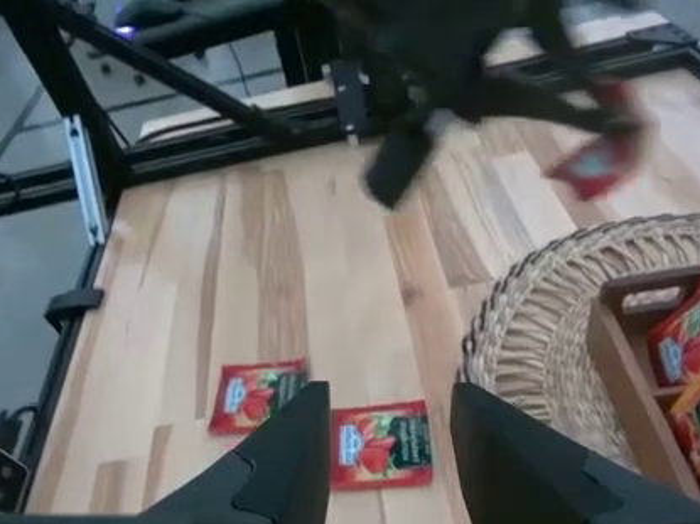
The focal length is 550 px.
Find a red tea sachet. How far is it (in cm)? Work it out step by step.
Pixel: (380, 438)
Endpoints: (377, 407), (382, 486)
Size in pixels = √((382 − 377)² + (486 − 407)²) = 79 px
Actual size ≈ 6.0 cm
Depth = focal length × actual size ÷ size in pixels = 550 × 6.0 ÷ 79 = 41.8 cm
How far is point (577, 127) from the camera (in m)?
0.264
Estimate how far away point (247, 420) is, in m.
0.432
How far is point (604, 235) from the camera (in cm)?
49.3
